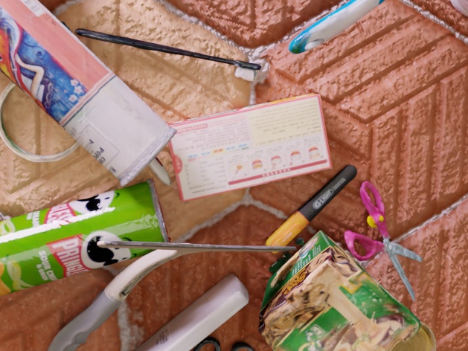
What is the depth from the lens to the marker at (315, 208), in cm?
70.4
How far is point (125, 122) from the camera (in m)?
0.65
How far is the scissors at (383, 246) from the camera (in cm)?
69.5
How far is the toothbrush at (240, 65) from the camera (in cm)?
65.5
